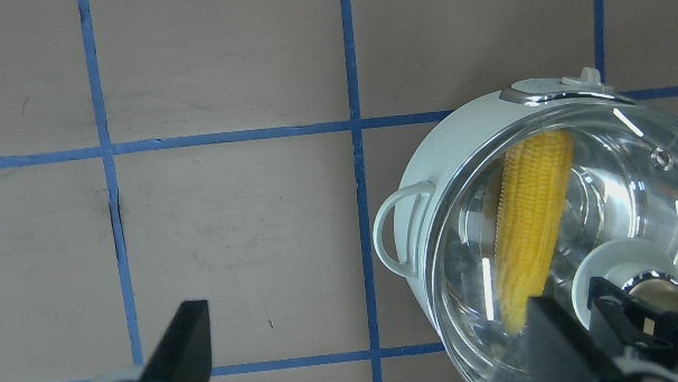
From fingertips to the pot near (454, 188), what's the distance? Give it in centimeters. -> ~22.6 cm
